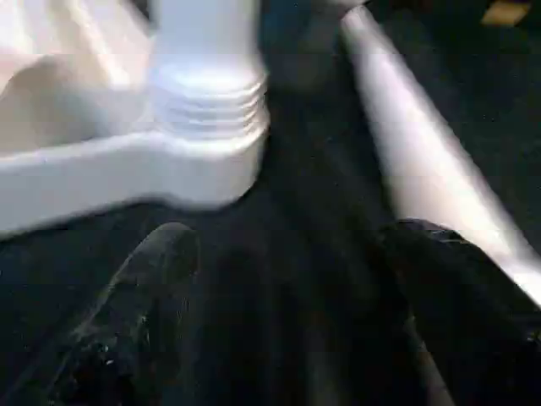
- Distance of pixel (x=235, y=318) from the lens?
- ~0.14 m
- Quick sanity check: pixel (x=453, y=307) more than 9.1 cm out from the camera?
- no
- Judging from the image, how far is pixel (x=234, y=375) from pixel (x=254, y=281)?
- ~0.04 m
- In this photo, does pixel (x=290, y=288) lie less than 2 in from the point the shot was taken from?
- no
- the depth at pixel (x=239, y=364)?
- ~0.13 m
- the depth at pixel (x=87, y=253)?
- ~0.15 m
